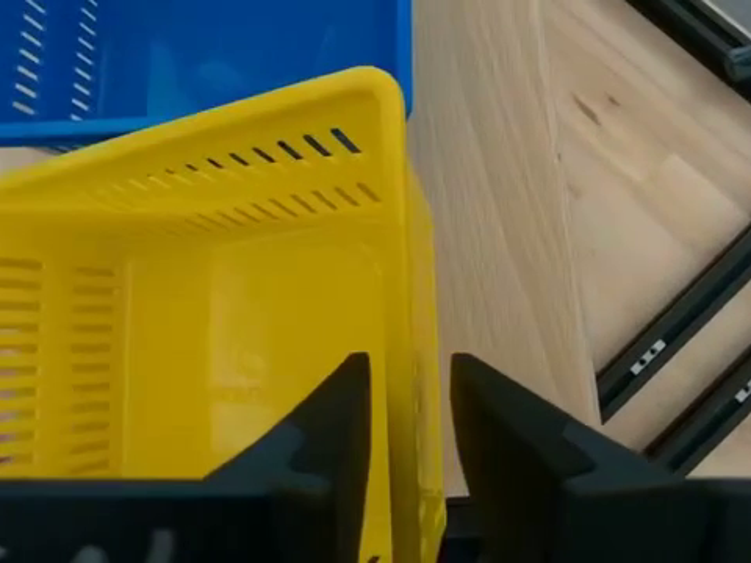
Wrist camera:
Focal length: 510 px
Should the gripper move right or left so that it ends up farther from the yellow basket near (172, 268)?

right

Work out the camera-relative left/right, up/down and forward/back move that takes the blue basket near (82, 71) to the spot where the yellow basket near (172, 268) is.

right by 4.4 centimetres; down by 8.4 centimetres; back by 1.4 centimetres

